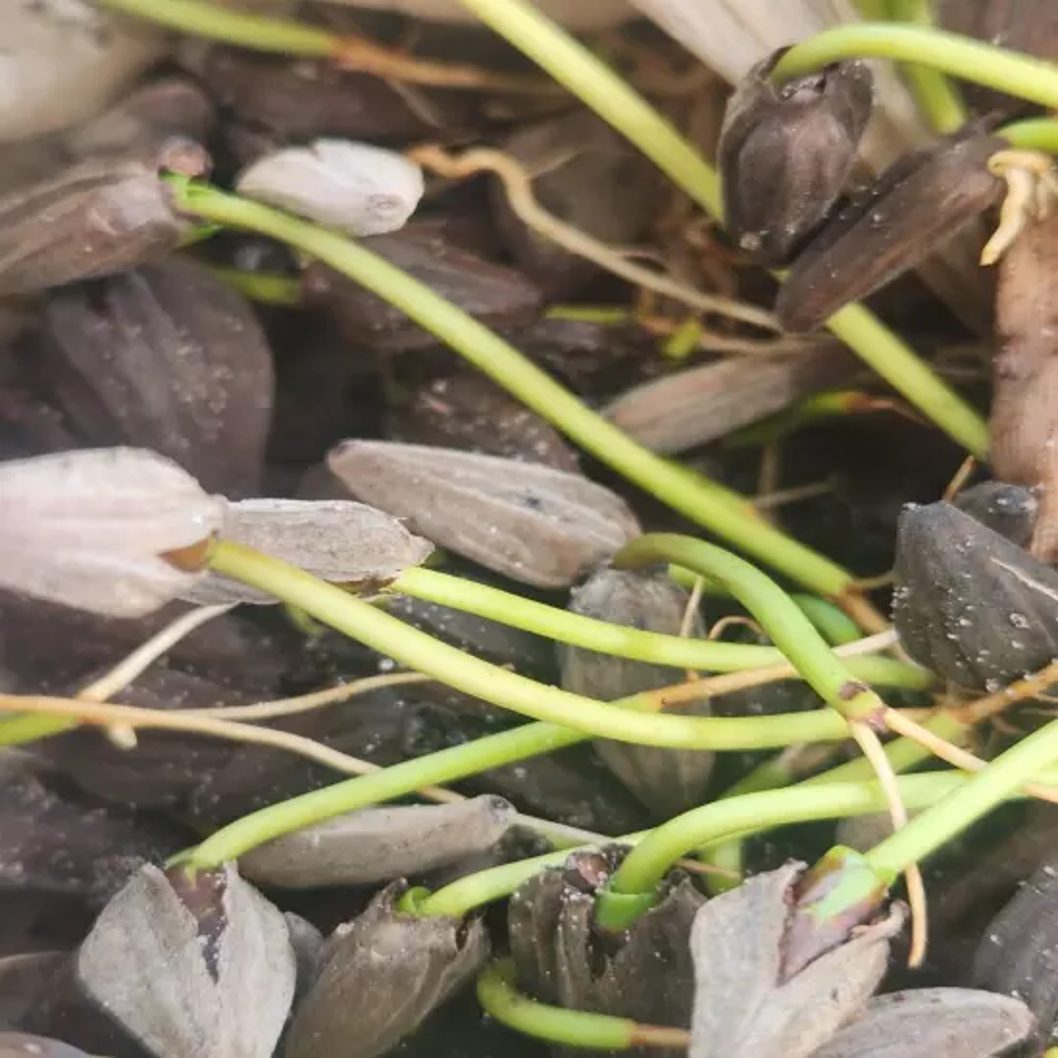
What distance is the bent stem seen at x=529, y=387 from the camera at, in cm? About 5.6 cm.
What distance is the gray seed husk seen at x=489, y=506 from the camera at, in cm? About 5.6 cm.
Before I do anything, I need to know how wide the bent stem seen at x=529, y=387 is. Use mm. 1 mm, roughly.
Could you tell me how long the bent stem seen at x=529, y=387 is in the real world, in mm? About 22 mm.
